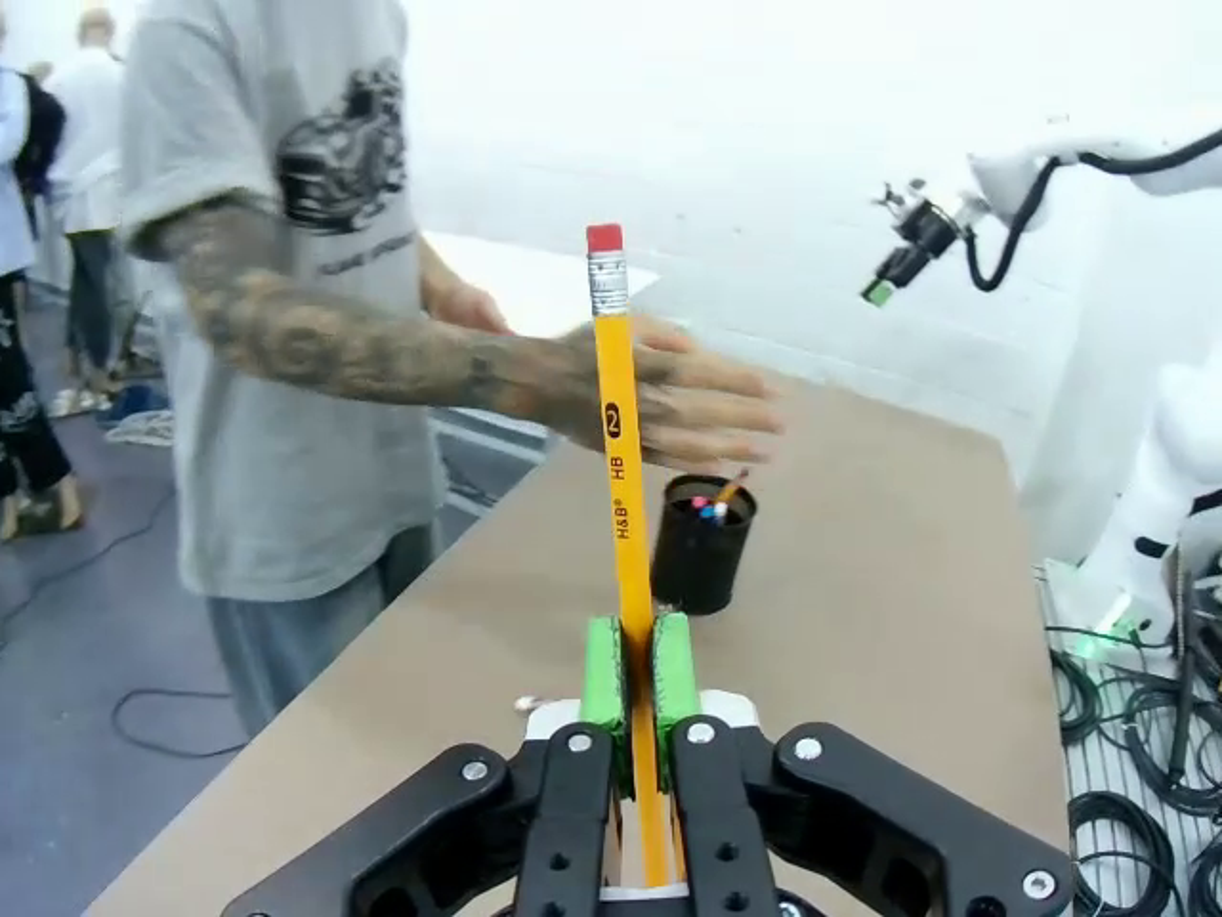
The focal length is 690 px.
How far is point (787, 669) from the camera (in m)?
0.545
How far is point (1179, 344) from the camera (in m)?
1.514
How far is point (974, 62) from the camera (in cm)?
146.4
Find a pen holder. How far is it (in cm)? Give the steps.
Position in the image: (697, 553)
Endpoints: (656, 537), (741, 552)
Span in the image = √((741 - 656)² + (552 - 537)²) = 86 px
Physical span ≈ 7.3 cm
Depth = focal length × physical span / span in the image = 690 × 7.3 / 86 = 58.6 cm
